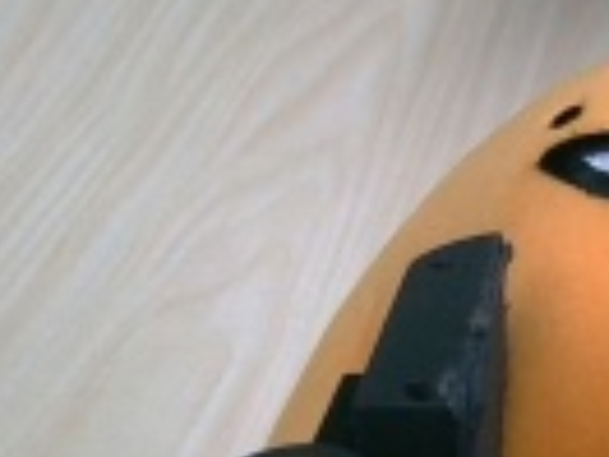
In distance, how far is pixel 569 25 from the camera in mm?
297

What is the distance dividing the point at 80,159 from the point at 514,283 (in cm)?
22.5

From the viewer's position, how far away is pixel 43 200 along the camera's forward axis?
11.55 inches

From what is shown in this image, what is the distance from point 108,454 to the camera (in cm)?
23.4

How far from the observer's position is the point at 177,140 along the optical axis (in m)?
0.299

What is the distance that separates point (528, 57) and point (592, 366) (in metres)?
0.222

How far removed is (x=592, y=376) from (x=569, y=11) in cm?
24.0

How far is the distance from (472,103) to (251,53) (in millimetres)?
73

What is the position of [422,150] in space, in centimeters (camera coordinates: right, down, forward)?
(3.2, -2.1, 27.5)

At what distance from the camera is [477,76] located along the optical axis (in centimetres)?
29.0

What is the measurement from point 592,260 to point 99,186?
0.219m

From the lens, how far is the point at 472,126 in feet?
0.906

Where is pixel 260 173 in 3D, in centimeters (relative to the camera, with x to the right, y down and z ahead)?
(-1.0, -1.5, 28.2)

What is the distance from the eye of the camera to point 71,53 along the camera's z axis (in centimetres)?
33.6

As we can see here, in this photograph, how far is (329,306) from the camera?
246 mm

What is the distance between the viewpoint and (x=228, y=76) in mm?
313

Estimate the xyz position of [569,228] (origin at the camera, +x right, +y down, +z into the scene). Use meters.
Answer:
(0.025, 0.000, 0.092)
